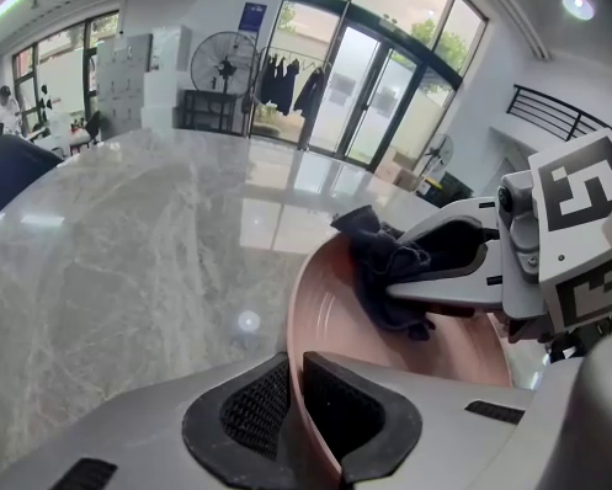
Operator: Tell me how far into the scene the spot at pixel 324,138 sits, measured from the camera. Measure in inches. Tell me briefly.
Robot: Relative to the camera, the spot at pixel 324,138 sits at a depth of 130.1 in.
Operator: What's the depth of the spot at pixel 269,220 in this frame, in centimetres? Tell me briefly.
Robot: Relative to the camera, the spot at pixel 269,220 sits at a depth of 21.1 cm.
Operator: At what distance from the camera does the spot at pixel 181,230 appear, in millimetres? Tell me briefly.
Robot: In this image, the depth of the spot at pixel 181,230 is roughly 155 mm.
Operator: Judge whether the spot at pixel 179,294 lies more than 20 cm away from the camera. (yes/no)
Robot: No.
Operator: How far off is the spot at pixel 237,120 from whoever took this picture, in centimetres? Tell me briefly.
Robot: The spot at pixel 237,120 lies at roughly 257.3 cm from the camera.
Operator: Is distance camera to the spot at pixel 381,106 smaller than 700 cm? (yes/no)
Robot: Yes.
